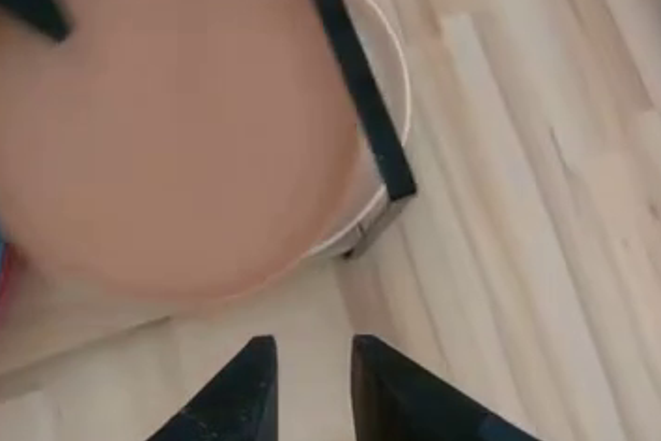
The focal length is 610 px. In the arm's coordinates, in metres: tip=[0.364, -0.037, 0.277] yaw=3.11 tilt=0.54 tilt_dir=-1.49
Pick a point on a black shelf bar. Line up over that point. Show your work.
Black shelf bar: at (346, 66)
Where the gripper would land: (309, 361)
Error right in the image ≈ 0.015 m
Error up in the image ≈ 0.111 m
Image right, in the arm's axes = (cos(yaw), sin(yaw)) = (cos(3.11), sin(3.11)) = (-1.000, 0.032)
Image up, in the arm's axes = (-sin(yaw), cos(yaw)) = (-0.032, -1.000)
Move = error right × image right + error up × image up = 0.015 × (-1.000, 0.032) + 0.111 × (-0.032, -1.000) = (-0.019, -0.111) m
New position = tip + move = (0.364, -0.037) + (-0.019, -0.111) = (0.345, -0.148) m
Length of the move = √((-0.019)² + (-0.111)²) = 0.113 m
Lined up before moving (within 0.02 m)? 0.113 ≥ 0.02, so no
